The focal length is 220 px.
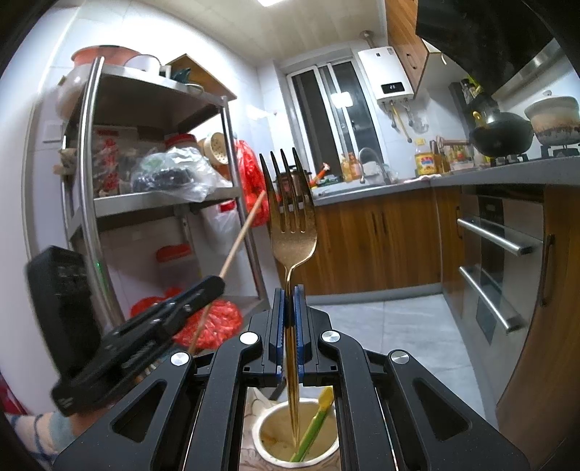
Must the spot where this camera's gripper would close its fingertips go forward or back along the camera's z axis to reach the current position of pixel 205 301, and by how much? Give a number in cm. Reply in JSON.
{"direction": "forward", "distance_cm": 3.1}

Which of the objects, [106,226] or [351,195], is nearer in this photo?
[106,226]

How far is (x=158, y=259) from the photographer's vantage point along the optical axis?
742 millimetres

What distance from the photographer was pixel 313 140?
2.05 meters

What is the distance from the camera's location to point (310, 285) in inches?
64.14

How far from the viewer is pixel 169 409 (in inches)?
1.65

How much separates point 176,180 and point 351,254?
1.21m

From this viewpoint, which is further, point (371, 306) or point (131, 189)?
point (371, 306)

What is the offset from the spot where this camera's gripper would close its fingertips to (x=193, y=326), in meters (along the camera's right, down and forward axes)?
(-0.271, 0.206, 0.414)

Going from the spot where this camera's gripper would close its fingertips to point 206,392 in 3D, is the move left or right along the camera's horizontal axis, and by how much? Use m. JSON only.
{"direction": "left", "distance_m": 0.027}

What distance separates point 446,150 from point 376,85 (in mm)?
784

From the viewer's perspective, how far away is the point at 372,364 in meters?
0.07

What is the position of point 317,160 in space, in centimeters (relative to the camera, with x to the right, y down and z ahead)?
(26.1, -77.2, 208.6)

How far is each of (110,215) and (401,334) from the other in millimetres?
1322

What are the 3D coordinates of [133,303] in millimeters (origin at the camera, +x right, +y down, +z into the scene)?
(-585, 237, 658)

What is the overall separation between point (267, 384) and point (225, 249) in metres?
1.04

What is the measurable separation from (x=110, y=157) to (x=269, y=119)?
1726 mm

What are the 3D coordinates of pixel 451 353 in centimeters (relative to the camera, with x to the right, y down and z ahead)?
(74.9, 53.1, 73.7)

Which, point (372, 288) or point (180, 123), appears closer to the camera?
point (180, 123)

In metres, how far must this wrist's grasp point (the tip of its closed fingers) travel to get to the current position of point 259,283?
0.72

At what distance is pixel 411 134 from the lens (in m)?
1.56

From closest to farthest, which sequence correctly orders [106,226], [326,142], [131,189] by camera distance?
[131,189], [106,226], [326,142]

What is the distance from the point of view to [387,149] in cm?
170.2

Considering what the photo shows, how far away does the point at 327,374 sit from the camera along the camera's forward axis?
66mm

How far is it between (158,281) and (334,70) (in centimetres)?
236.8

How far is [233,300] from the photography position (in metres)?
0.86

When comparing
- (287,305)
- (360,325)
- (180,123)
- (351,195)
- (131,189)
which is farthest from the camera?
(351,195)
